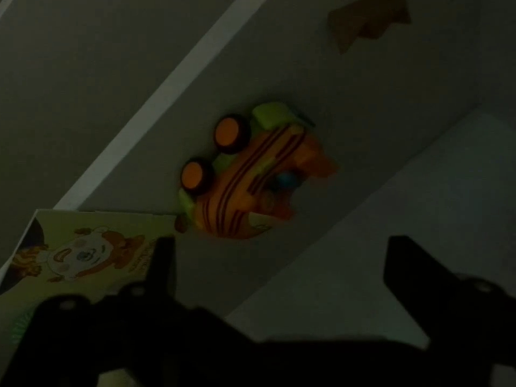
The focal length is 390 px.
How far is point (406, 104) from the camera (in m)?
0.413
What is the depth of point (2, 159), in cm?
54.8
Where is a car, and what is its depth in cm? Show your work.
Position in the image: (239, 186)
Edges: (197, 228), (305, 117)
Span in pixels = sqrt((305 - 197)^2 + (228 - 117)^2) = 155 px
Real span: about 11.7 cm
Depth = focal length * real span / span in pixels = 390 * 11.7 / 155 = 29.4 cm
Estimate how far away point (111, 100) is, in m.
0.562
